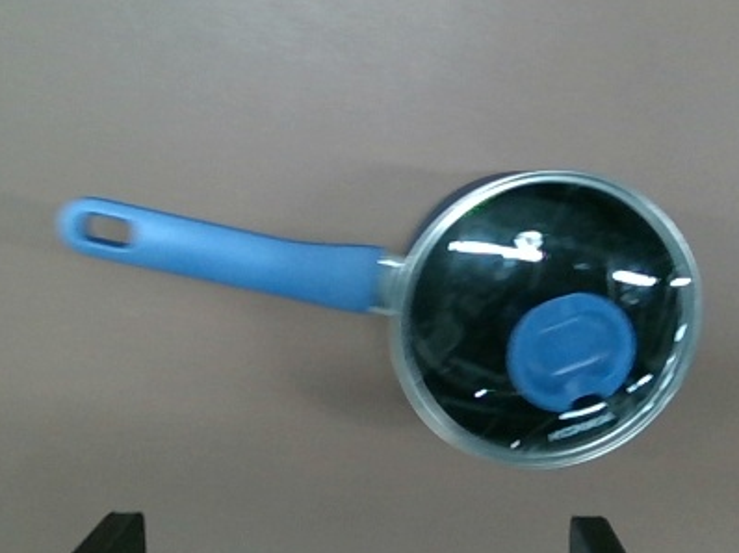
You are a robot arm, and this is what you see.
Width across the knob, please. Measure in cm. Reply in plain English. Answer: From the image, the width of the knob is estimated at 6.6 centimetres.
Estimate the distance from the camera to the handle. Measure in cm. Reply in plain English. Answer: From where the picture was taken, the handle is about 37.6 centimetres away.
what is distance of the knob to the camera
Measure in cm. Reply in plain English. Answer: The knob is at a depth of 35.7 centimetres.
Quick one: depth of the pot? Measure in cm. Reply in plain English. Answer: The pot sits 40.9 centimetres from the camera.
